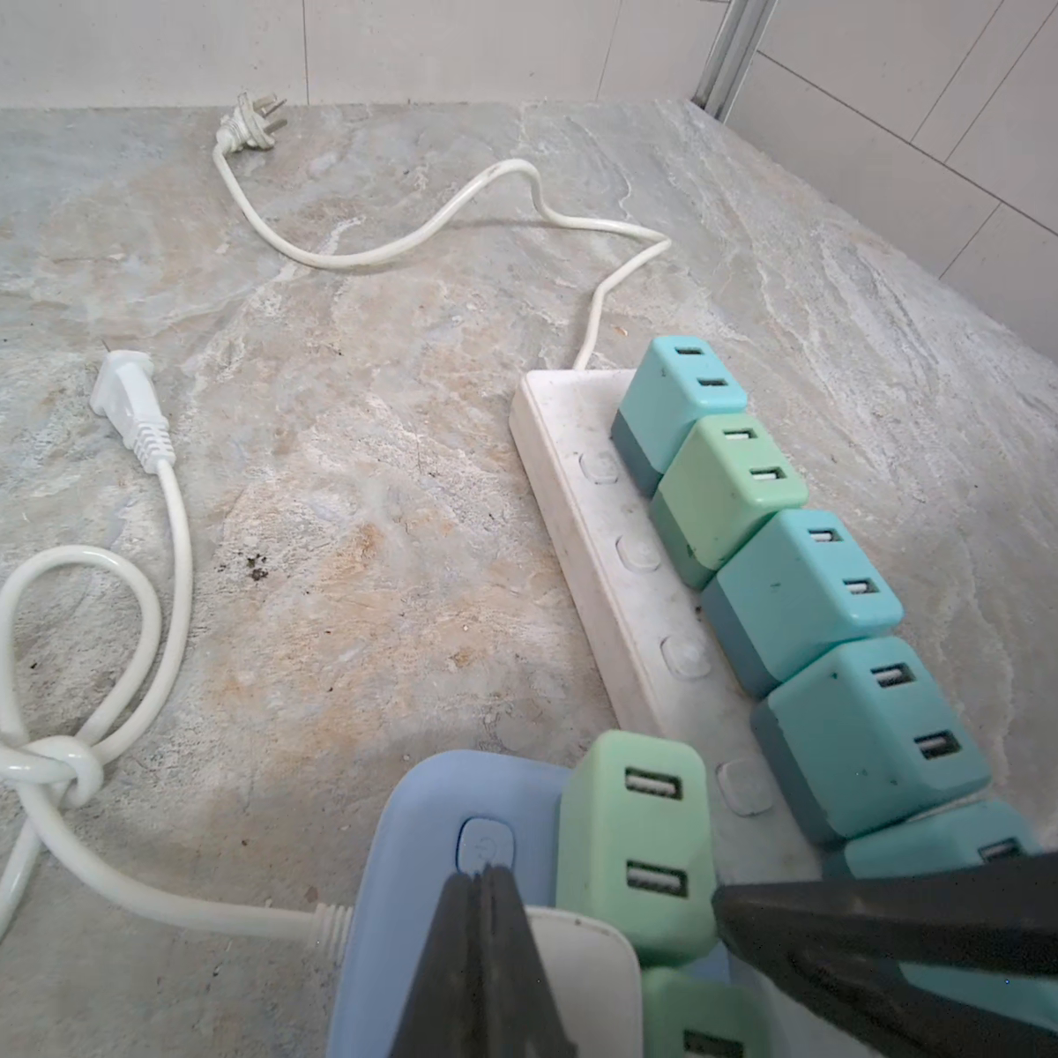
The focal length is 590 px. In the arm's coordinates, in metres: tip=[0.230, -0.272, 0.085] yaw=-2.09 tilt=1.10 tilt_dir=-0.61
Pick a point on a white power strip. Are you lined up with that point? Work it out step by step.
White power strip: pixel (606, 558)
Going straight down, the gripper lands at: (423, 936)
Gap right in the image ≈ 0.056 m
Gap up in the image ≈ 0.105 m
Image right, in the arm's axes = (cos(yaw), sin(yaw)) = (cos(-2.09), sin(-2.09)) = (-0.496, -0.868)
Image up, in the arm's axes = (-sin(yaw), cos(yaw)) = (0.868, -0.496)
Move = gap right × image right + gap up × image up = 0.056 × (-0.496, -0.868) + 0.105 × (0.868, -0.496) = (0.063, -0.101) m
Target = tip + move = (0.230, -0.272) + (0.063, -0.101) = (0.293, -0.373) m
Length of the move = √(0.063² + (-0.101)²) = 0.119 m
Lined up (within 0.02 m)? 0.119 ≥ 0.02, so no
